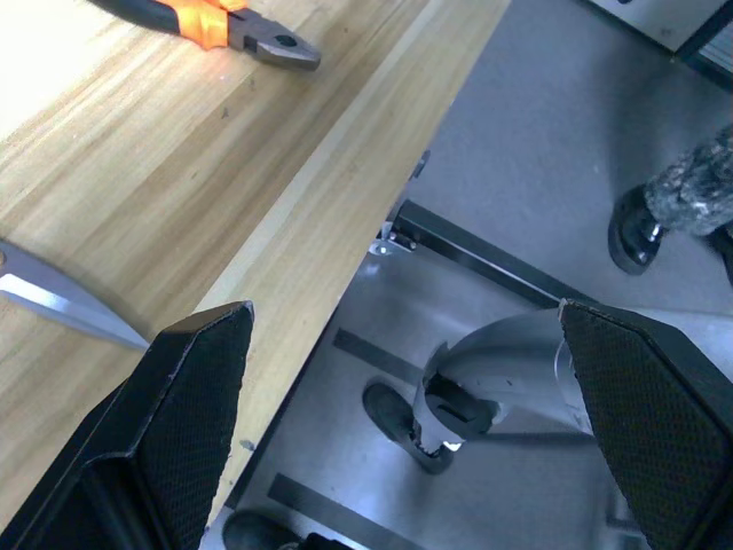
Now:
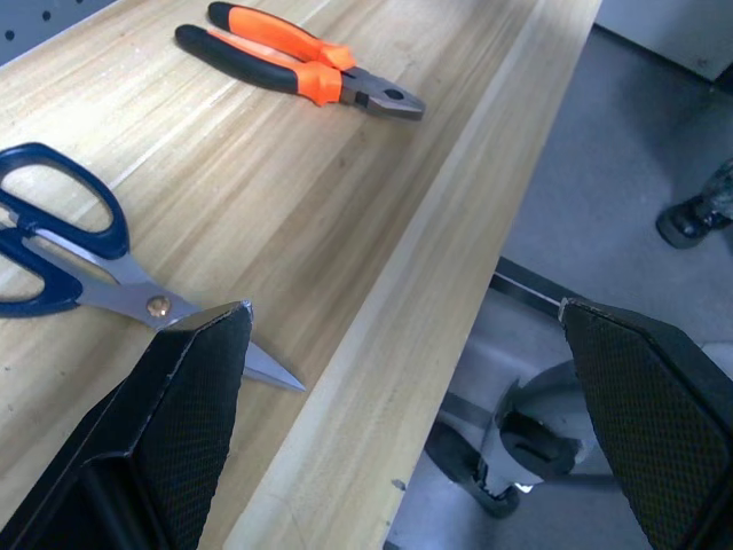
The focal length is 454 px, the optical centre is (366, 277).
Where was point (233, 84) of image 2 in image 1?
[108, 20]
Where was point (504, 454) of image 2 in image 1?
[430, 415]
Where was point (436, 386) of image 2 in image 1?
[300, 347]
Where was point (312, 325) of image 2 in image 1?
[171, 284]
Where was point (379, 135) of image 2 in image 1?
[271, 85]
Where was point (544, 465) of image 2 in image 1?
[463, 426]
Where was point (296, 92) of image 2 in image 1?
[178, 33]
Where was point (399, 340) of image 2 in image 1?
[265, 301]
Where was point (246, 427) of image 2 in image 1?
[87, 388]
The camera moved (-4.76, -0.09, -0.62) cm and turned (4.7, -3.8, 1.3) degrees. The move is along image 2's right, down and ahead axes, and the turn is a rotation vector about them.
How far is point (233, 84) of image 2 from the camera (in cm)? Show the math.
Match in image 1: (108, 20)
Lens distortion: small
Without the rotation = (108, 20) rotated by (-4.7, 3.8, -1.3) degrees = (151, 80)
Parallax in x = 151 - 233 = -82 px
Pixels from centre = 151 - 366 = -215 px
Depth = (focal length · move right - pixels from centre · move ahead) / parallax = (454 · (-4.76) - (-215) · (-0.62)) / (-82) = (-2161.04 - 133.3) / (-82) = -2294.34 / (-82) = 28.0 cm
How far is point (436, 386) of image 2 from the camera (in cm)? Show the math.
Match in image 1: (300, 347)
Lens distortion: small
Without the rotation = (300, 347) rotated by (-4.7, 3.8, -1.3) degrees = (332, 386)
Parallax in x = 332 - 436 = -104 px
Pixels from centre = 332 - 366 = -34 px
Depth = (focal length · move right - pixels from centre · move ahead) / parallax = (454 · (-4.76) - (-34) · (-0.62)) / (-104) = (-2161.04 - 21.08) / (-104) = -2182.12 / (-104) = 21.0 cm
